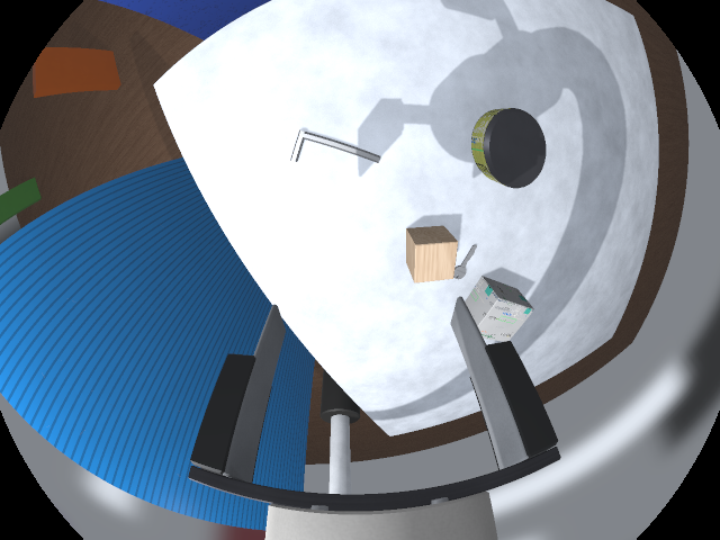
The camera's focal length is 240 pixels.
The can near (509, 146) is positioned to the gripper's right.
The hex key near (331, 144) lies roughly 16.6 cm from the fingertips.
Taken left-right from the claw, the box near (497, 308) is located 17.0 cm right.
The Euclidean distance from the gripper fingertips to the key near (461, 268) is 20.6 cm.
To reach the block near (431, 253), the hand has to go right.
